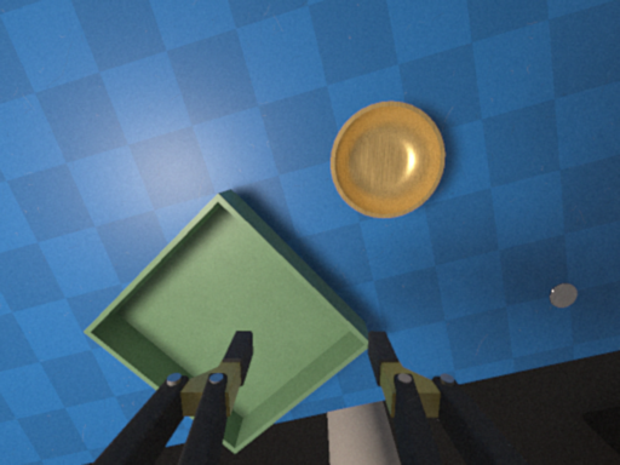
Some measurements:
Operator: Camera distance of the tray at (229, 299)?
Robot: About 26.4 cm
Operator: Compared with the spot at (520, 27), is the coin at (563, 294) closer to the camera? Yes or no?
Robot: No
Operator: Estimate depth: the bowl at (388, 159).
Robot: About 23.3 cm
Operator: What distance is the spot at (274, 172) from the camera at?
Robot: About 24.1 cm
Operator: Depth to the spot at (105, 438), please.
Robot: About 30.6 cm
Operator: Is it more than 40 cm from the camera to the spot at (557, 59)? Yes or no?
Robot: No
